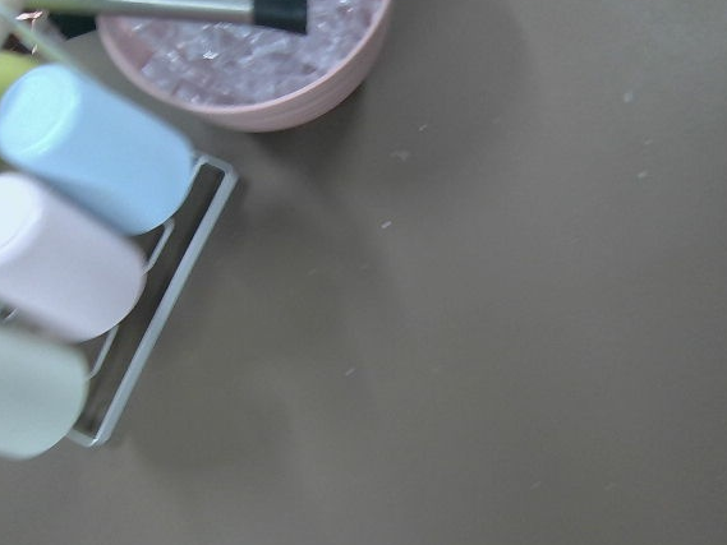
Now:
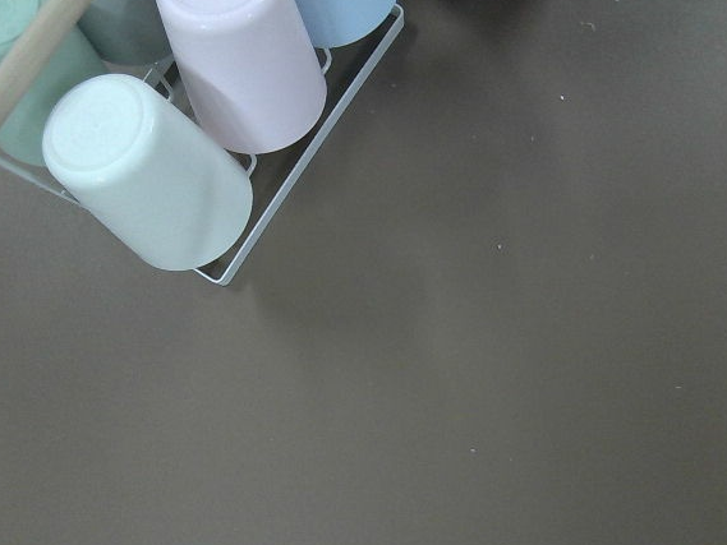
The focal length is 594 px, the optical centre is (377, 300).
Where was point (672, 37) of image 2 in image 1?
[477, 155]
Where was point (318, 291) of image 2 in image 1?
[186, 437]
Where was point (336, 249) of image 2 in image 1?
[199, 395]
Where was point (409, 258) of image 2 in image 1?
[265, 394]
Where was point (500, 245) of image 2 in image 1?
[345, 371]
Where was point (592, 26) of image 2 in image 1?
[404, 155]
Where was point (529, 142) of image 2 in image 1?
[360, 270]
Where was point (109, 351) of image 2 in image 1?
[5, 521]
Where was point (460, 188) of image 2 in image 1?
[304, 322]
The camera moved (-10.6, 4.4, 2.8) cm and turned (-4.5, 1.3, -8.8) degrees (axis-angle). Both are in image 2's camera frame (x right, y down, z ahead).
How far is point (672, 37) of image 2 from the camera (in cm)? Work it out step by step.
Same point in image 1: (477, 155)
Lens distortion: small
Without the rotation = (477, 155) rotated by (4.5, -1.3, 8.8) degrees = (490, 122)
Disparity in x = 490 - 672 = -182 px
Pixels from centre = 490 - 377 = 113 px
Depth = (focal length · move right - pixels from centre · move ahead) / disparity = (594 · (-10.6) - 113 · 2.8) / (-182) = (-6296.4 - 316.4) / (-182) = -6612.8 / (-182) = 36.3 cm
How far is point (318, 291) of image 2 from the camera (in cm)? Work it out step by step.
Same point in image 1: (186, 437)
Lens distortion: small
Without the rotation = (186, 437) rotated by (4.5, -1.3, 8.8) degrees = (159, 358)
Disparity in x = 159 - 318 = -159 px
Pixels from centre = 159 - 377 = -218 px
Depth = (focal length · move right - pixels from centre · move ahead) / disparity = (594 · (-10.6) - (-218) · 2.8) / (-159) = (-6296.4 - (-610.4)) / (-159) = -5686 / (-159) = 35.8 cm
